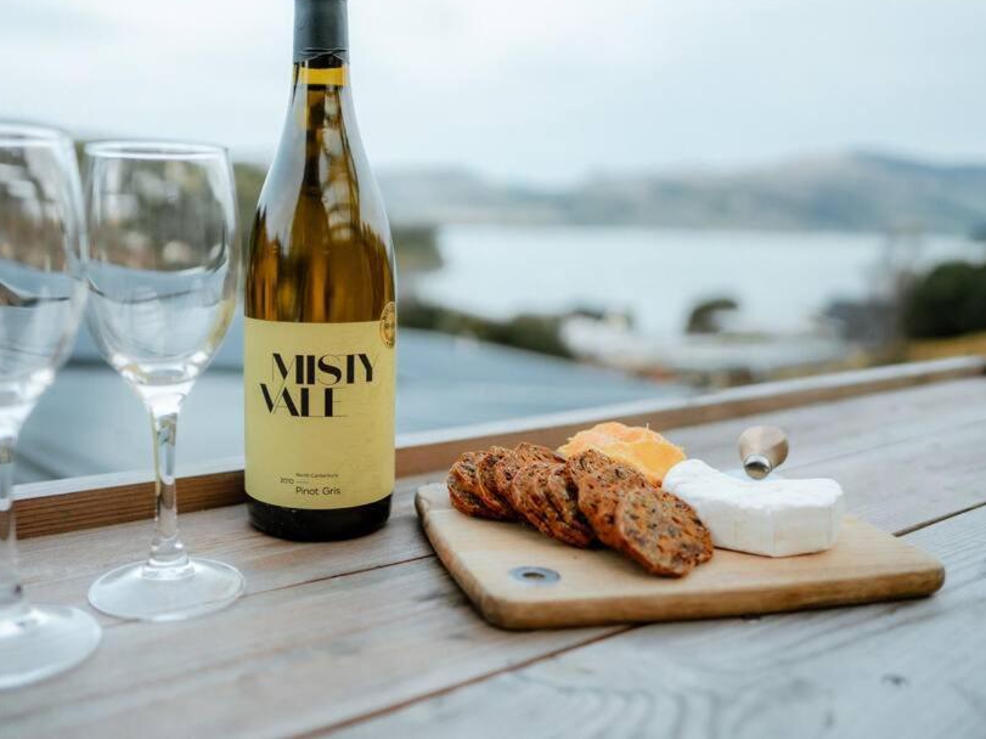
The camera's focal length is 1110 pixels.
(1) The wooden cutting board at 635,594 closer than 1 meter to the lens? (yes/no)
Solution: yes
(2) The wine bottle at 320,300 closer than 1 meter to the lens? (yes/no)
Solution: yes
(3) The white rind cheese at 761,511 closer than 0.29 meters to the lens? (yes/no)
Solution: no
